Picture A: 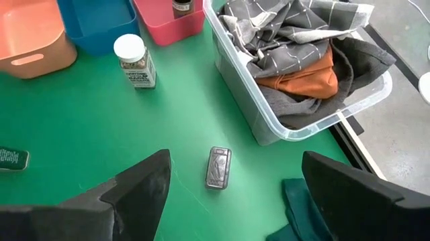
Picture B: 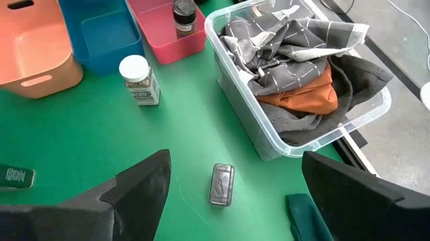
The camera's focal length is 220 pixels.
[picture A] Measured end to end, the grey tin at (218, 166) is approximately 5.9 centimetres.
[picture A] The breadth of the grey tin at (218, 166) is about 3.1 centimetres.
